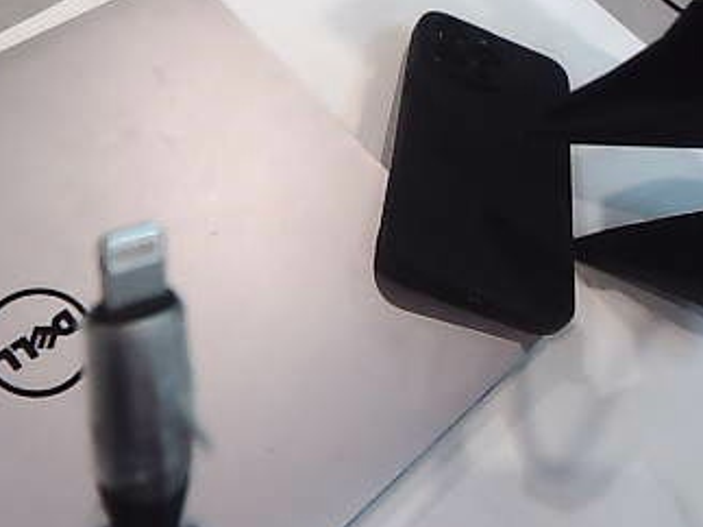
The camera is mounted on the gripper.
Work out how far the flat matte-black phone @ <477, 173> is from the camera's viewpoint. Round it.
43 cm

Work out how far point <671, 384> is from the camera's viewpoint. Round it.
43 cm

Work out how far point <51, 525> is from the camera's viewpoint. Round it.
31 cm

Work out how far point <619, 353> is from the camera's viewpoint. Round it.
43 cm

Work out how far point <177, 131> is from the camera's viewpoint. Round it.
40 cm

